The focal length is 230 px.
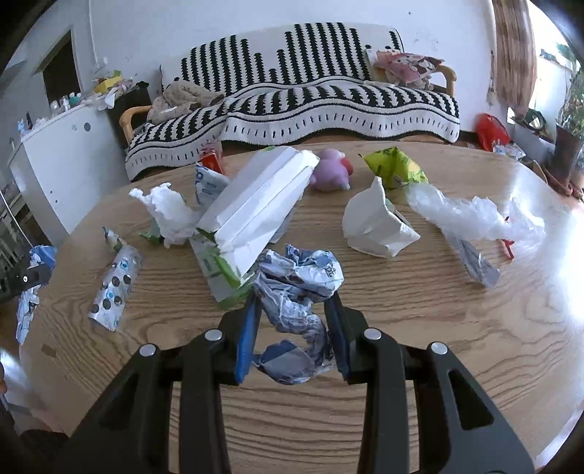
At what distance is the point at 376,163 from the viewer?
24.8cm

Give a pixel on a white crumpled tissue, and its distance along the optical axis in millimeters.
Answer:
[168,212], 222 millimeters

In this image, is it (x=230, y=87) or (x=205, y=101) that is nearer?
(x=205, y=101)

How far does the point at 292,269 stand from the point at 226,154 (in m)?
0.870

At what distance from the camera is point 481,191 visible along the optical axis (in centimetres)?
25.0

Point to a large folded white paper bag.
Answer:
(263, 204)

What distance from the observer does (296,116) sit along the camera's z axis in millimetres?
774

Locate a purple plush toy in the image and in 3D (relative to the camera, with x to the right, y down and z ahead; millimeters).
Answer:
[330,171], at (45, -81, 260)

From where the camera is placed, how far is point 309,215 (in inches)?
9.97

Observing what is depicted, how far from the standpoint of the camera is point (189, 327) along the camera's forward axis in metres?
0.168

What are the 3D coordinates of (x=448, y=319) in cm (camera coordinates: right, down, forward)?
(12.4, 6.4, 13.9)

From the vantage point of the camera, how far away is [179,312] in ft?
0.589

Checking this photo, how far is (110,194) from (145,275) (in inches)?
16.75

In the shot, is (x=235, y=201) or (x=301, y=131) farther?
(x=301, y=131)

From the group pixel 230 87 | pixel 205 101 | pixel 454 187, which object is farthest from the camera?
pixel 230 87

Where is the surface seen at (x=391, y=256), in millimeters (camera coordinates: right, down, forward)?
(90, 16, 191)

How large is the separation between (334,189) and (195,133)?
796 millimetres

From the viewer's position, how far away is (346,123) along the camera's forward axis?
2.603 ft

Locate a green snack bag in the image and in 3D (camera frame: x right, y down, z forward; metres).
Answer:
[394, 164], at (0.122, -0.090, 0.239)

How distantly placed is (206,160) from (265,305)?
274 mm

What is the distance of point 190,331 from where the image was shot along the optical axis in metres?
0.164

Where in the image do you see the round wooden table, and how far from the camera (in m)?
[420, 328], 0.141 m

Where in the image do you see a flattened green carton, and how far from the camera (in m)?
[223,270], 0.146 m
